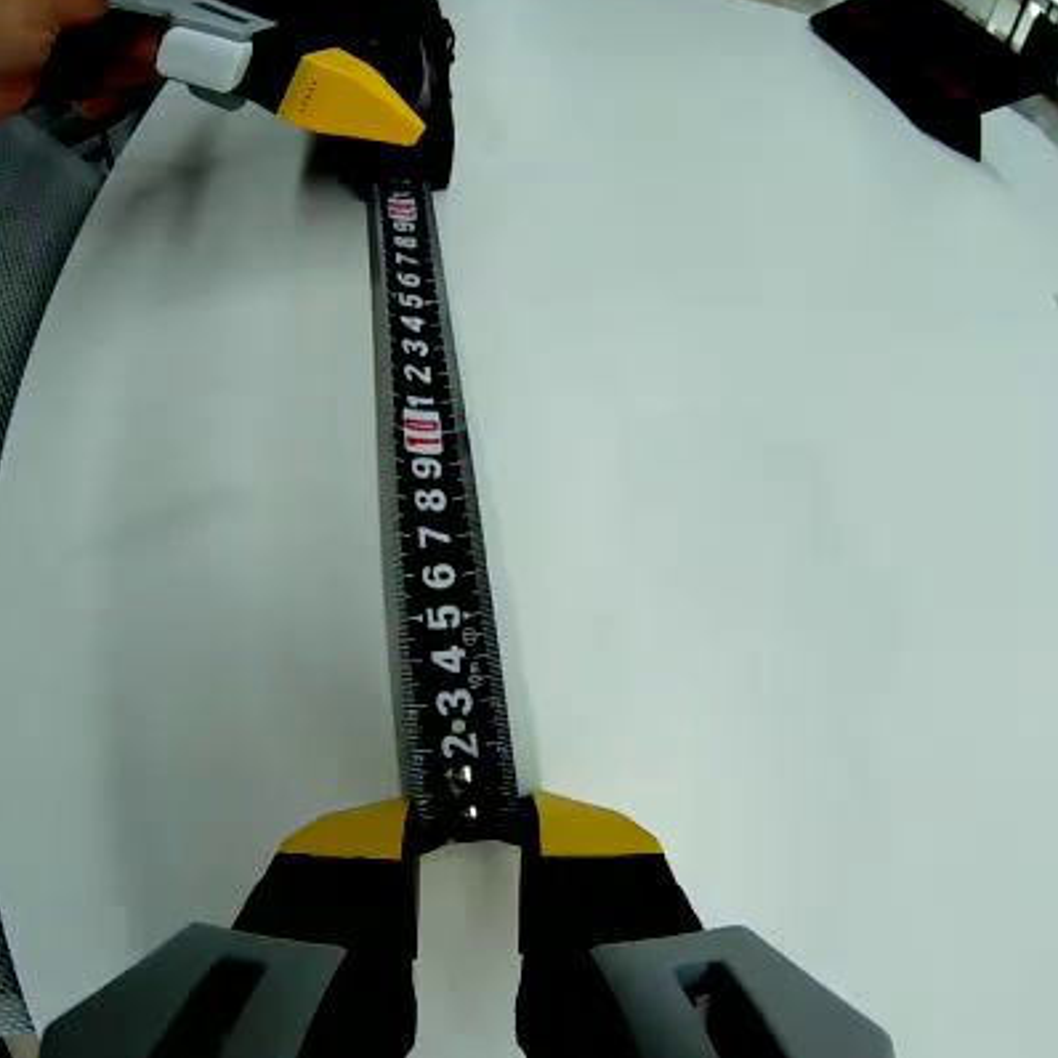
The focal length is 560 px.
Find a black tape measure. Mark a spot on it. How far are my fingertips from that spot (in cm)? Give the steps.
Where the fingertips would meet: pixel (488, 777), depth ≈ 12.5 cm
Black tape measure: pixel (450, 700), depth ≈ 11.3 cm
Forward = object depth − fingertip depth = 11.3 − 12.5 = -1.2 cm
Right of the fingertips ≈ -0.8 cm
Down from the fingertips ≈ -2.4 cm
Distance = √(forward² + right² + down²) = √((-1.2)² + (-0.8)² + (-2.4)²) = 2.8 cm
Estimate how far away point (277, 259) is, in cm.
18.5
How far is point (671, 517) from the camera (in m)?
0.144
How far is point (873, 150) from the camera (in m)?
0.217
